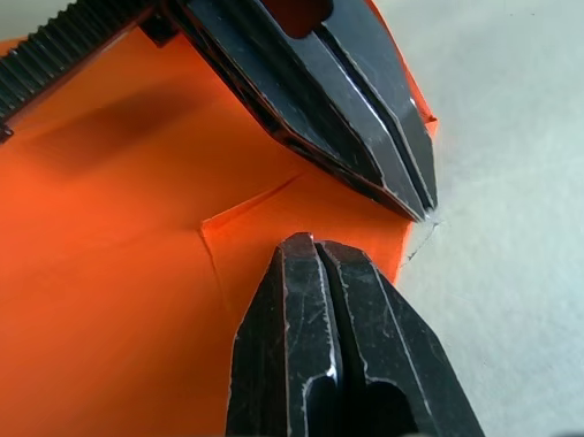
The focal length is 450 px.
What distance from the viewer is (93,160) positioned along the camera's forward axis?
11.6cm

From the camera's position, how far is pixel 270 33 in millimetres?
91

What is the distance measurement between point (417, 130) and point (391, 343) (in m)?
0.06

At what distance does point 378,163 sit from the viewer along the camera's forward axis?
0.10 metres

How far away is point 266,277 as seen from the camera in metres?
0.08

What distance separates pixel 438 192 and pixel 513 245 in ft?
0.07

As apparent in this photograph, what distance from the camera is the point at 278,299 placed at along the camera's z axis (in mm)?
72

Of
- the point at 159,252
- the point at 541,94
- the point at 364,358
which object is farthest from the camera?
the point at 541,94

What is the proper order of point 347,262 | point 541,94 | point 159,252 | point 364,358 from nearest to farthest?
point 364,358 < point 347,262 < point 159,252 < point 541,94

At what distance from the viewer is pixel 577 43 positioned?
0.14m

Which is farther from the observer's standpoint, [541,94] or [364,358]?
[541,94]

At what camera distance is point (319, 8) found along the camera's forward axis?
0.317ft

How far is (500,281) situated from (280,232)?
0.175ft

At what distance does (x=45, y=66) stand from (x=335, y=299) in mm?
81

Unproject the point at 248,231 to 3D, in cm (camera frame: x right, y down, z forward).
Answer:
(-1.1, 0.3, 11.0)

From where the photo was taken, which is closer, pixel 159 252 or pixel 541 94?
pixel 159 252

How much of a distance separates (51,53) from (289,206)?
65 millimetres

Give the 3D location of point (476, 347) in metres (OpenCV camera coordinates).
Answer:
(0.040, 0.028, 0.099)

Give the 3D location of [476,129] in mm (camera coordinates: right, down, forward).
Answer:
(52, -25, 127)

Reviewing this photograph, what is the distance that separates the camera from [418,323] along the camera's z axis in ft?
0.23

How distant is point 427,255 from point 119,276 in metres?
0.07

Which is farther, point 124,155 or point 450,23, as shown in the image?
point 450,23

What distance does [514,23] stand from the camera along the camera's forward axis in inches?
5.86
